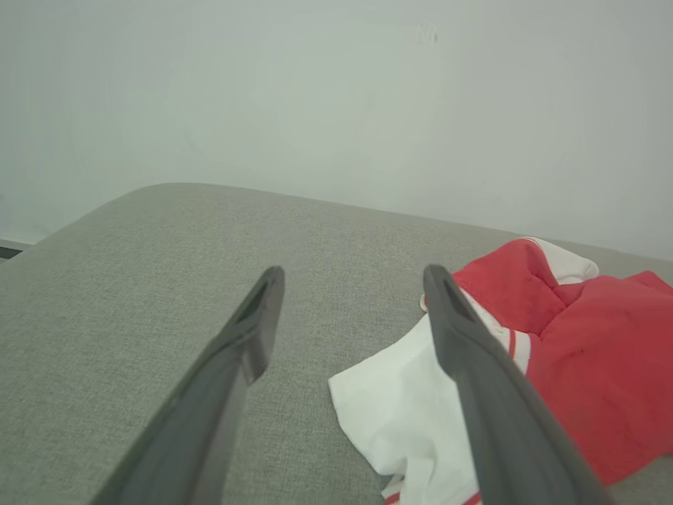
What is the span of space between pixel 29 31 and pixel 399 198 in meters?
0.740

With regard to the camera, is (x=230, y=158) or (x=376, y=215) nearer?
(x=376, y=215)

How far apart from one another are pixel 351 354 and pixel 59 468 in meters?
0.176

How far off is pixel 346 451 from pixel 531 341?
0.445 ft

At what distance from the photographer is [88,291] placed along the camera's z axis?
277 mm

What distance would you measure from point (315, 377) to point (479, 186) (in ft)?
1.793

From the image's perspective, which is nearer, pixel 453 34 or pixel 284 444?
pixel 284 444

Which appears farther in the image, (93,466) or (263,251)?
(263,251)

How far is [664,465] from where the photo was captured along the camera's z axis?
0.631 ft

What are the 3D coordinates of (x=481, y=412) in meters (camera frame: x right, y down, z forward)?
(0.029, 0.032, 0.065)

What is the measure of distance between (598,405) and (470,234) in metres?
0.282

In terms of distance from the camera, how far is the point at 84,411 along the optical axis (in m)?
0.193

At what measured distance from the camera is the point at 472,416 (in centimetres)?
6.8

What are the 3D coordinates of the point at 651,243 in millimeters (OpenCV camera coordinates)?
(643, -21, 643)

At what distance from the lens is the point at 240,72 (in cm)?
59.9

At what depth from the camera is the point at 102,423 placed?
0.616 feet

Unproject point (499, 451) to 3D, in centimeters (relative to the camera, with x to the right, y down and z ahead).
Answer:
(3.0, 3.6, 5.8)

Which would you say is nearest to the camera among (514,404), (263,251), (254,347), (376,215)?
(514,404)

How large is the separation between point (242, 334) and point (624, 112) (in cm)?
75.0

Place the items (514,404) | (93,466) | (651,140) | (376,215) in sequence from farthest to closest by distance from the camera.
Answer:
1. (651,140)
2. (376,215)
3. (93,466)
4. (514,404)

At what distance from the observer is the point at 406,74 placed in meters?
0.574

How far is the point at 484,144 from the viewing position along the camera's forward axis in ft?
1.986

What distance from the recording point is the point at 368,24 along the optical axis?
0.550m
